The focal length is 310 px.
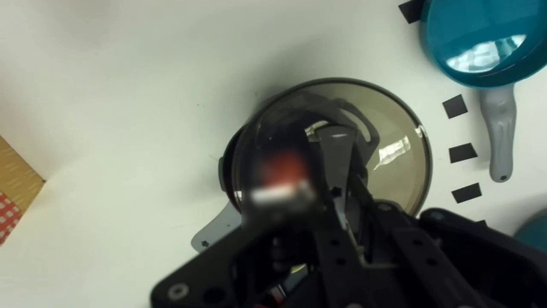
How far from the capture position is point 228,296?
0.09 m

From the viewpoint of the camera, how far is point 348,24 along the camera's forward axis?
273mm

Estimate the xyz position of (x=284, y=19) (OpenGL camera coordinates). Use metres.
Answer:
(0.009, 0.119, -0.275)

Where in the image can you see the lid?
(401,124)

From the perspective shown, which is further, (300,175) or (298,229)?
(300,175)

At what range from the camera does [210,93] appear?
0.31m

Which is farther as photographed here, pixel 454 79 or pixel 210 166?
pixel 210 166

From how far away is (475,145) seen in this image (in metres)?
0.32

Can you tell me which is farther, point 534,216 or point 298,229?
point 534,216

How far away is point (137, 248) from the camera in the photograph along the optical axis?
0.41 m

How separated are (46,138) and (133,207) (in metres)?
0.12

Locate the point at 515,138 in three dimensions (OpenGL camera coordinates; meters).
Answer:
(0.238, 0.016, -0.310)

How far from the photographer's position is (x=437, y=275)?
0.270ft

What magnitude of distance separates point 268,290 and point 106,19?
0.29 m

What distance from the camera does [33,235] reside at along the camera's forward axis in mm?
405

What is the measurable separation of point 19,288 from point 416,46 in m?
0.60

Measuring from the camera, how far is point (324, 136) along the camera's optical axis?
17.5cm

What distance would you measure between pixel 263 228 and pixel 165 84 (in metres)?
0.24
